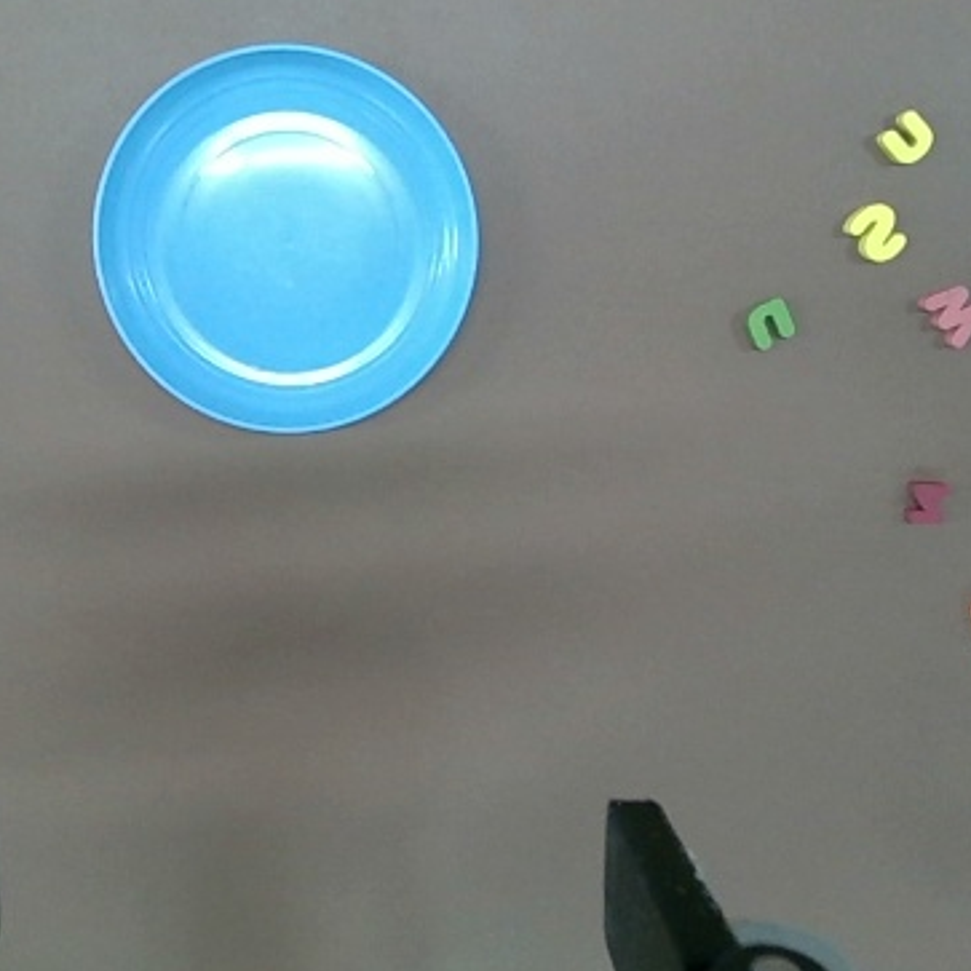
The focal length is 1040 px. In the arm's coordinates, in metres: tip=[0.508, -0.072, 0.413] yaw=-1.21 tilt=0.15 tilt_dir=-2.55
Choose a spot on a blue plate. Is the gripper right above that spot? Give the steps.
Blue plate: at (287, 231)
Spot straight below the gripper: (323, 374)
Offset right in the image ≈ -0.016 m
Offset up in the image ≈ 0.076 m
Image right, in the arm's axes = (cos(yaw), sin(yaw)) = (cos(-1.21), sin(-1.21)) = (0.353, -0.936)
Image up, in the arm's axes = (-sin(yaw), cos(yaw)) = (0.936, 0.353)
Move = offset right * image right + offset up * image up = -0.016 * (0.353, -0.936) + 0.076 * (0.936, 0.353) = (0.065, 0.042) m
Goal = tip + move = (0.508, -0.072) + (0.065, 0.042) = (0.573, -0.030) m
Length of the move = sqrt(0.065^2 + 0.042^2) = 0.077 m
Lined up (within 0.02 m)? 0.077 >= 0.02, so no
